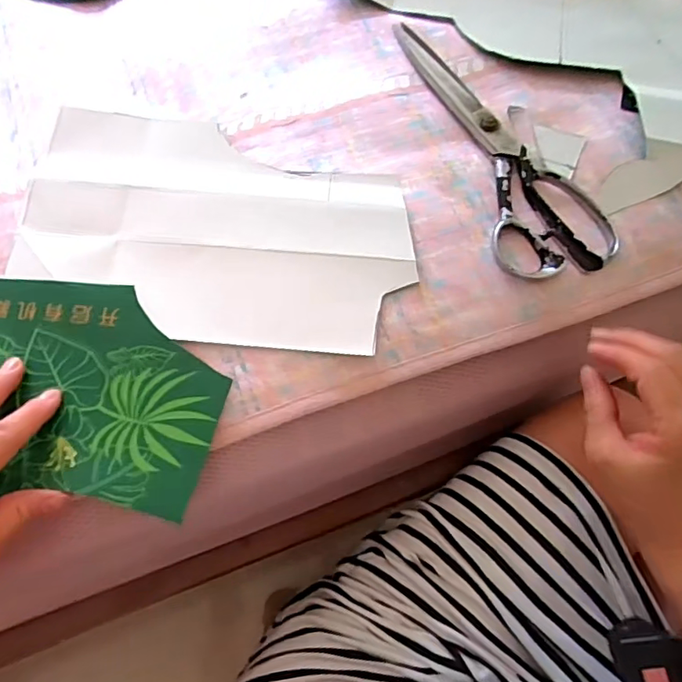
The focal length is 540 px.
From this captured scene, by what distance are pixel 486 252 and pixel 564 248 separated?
0.186 feet

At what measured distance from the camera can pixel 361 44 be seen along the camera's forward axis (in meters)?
0.474

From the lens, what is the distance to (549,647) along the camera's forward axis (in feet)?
1.227

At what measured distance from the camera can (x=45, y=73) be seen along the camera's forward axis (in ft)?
1.493

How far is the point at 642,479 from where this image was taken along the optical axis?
0.319m

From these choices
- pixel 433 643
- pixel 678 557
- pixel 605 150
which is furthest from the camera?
pixel 605 150

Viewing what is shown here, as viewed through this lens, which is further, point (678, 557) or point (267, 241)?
point (267, 241)

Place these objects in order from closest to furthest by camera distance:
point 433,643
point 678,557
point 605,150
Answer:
point 678,557 → point 433,643 → point 605,150

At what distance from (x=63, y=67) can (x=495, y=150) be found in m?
0.367

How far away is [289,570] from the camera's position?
111.3cm

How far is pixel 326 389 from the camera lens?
362 mm

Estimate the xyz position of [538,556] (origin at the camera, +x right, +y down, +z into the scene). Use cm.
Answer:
(13.9, 15.2, 38.2)

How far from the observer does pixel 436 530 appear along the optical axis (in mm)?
408

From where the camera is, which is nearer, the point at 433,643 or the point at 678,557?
the point at 678,557

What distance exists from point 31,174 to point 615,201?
0.443 metres

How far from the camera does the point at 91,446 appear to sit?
34.0 cm

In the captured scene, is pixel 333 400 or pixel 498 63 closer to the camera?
pixel 333 400

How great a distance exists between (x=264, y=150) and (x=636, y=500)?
1.161ft

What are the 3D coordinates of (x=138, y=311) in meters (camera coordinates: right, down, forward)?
(-0.136, -0.020, 0.363)

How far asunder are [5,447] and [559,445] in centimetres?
37.2

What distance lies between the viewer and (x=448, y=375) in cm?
37.8

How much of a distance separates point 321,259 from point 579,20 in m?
0.332

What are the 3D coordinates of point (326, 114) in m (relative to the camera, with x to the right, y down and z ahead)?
(-0.012, -0.183, 0.439)
